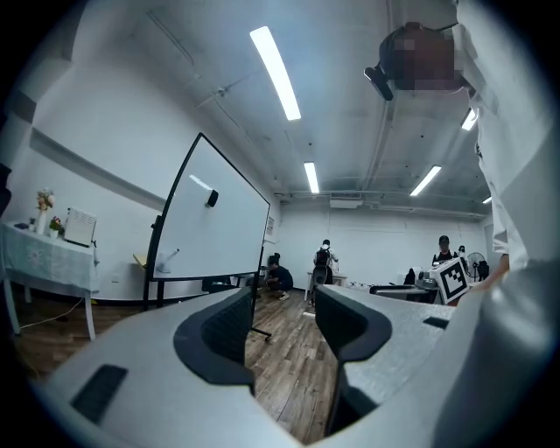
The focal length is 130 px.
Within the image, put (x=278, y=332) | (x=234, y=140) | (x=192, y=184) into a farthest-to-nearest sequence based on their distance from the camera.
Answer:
(x=234, y=140), (x=278, y=332), (x=192, y=184)

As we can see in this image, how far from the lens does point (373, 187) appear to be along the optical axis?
3.750 metres

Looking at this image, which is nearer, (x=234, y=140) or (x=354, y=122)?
(x=354, y=122)

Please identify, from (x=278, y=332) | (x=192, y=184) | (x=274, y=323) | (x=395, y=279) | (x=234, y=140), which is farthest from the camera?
(x=395, y=279)

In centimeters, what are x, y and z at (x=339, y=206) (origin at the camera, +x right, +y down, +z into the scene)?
(194.6, -53.3, 425.5)

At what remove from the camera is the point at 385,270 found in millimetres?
3390

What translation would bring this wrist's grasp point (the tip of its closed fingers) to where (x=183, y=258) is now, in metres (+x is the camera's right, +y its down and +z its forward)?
(-0.583, 0.158, 0.548)

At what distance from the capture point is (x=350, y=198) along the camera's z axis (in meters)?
3.633

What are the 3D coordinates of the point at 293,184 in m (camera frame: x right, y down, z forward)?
(0.394, -1.264, 4.230)

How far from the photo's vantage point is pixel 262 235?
5.399ft

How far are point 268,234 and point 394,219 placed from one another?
429.4 centimetres

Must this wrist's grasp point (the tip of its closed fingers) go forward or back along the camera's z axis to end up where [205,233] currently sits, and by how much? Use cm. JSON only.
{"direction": "forward", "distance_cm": 70.7}

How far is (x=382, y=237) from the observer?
145.20 inches

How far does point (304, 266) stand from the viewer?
425.0 cm

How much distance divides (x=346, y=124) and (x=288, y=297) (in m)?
4.159

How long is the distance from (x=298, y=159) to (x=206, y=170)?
2.818 metres

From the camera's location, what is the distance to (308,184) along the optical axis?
163.71 inches

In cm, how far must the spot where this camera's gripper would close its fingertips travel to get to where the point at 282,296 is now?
350.4

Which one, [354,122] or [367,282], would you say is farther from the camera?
[367,282]

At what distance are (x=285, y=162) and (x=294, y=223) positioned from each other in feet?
7.375

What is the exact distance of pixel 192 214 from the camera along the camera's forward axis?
0.715 m

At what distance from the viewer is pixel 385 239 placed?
143.48 inches

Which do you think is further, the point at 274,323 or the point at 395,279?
the point at 395,279

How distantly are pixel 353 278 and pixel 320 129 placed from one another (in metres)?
4.138

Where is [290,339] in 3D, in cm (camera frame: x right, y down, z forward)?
(12.4, 154.0, 141.2)

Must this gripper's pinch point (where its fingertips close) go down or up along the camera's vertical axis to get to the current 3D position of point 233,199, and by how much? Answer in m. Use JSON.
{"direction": "up", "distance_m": 0.254}

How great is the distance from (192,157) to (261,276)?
11.464 ft
